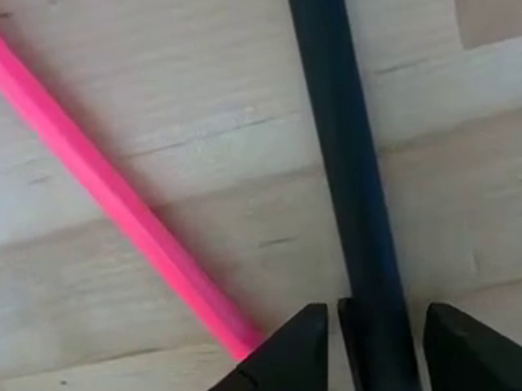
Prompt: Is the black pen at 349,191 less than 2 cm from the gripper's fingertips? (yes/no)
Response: no

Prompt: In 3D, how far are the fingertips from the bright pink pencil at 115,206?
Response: ~58 mm

